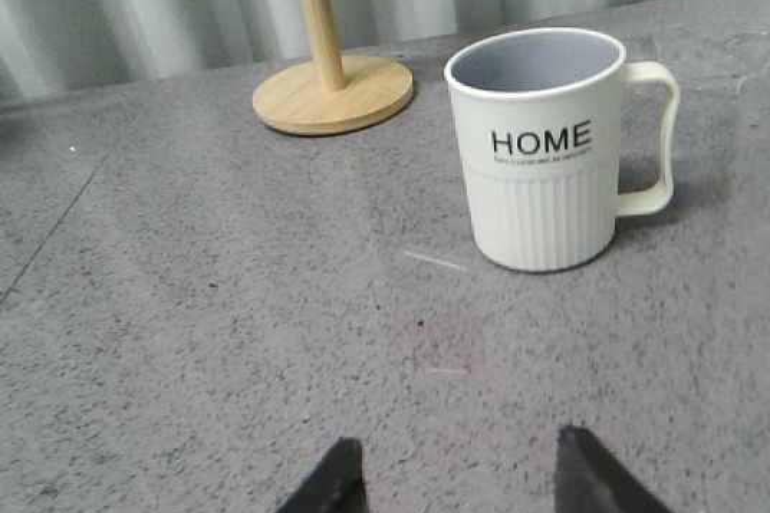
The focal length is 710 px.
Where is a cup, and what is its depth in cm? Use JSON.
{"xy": [535, 94], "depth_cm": 29.8}
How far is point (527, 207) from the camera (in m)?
0.335
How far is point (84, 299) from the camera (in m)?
0.391
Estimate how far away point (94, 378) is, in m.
0.337
